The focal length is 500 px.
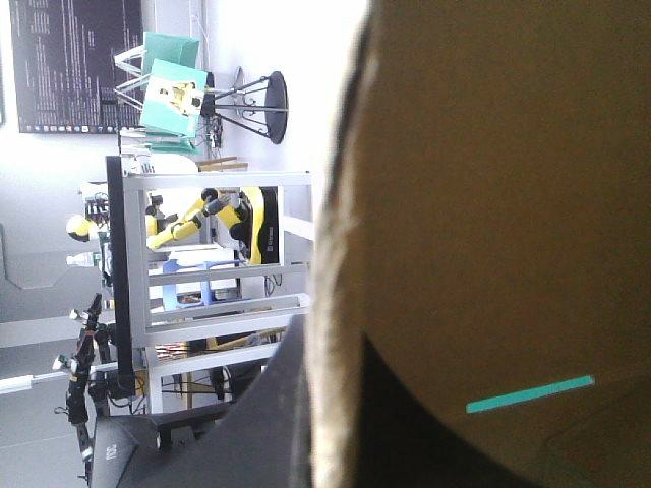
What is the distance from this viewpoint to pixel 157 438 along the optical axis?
1.72 metres

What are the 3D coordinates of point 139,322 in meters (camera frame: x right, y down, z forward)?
(-0.752, 0.433, 2.097)

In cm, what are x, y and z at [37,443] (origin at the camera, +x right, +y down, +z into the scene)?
(-206.6, 164.2, 369.6)

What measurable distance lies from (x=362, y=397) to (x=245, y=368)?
2.88 m

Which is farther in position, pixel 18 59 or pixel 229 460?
pixel 18 59

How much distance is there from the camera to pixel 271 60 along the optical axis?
3.88 m

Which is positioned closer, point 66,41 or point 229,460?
point 229,460

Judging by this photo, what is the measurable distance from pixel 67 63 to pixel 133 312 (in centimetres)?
378.2

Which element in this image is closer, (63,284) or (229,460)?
(229,460)

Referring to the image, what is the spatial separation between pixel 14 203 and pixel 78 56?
5.035 feet

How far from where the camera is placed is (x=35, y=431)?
3.79 m

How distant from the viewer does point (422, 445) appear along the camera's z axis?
0.219 feet

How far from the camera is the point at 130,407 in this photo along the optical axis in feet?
7.49

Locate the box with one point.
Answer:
[488,203]

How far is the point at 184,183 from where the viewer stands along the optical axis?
2017 millimetres

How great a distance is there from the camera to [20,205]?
4703mm

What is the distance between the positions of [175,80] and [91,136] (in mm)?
1953

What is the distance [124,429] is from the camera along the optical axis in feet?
5.76
